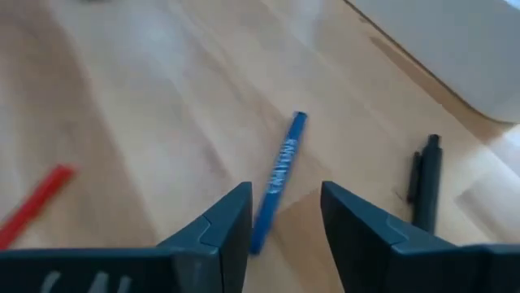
The blue crayon appears at a camera distance of 0.132m.
The horizontal offset in the image from the tool tip to the red pencil is 0.112m left.
Along where the gripper points, the separation between its tips and the red pencil is 0.019m.
The lateral shift required before the jaws line up with the blue crayon is 0.003m left.
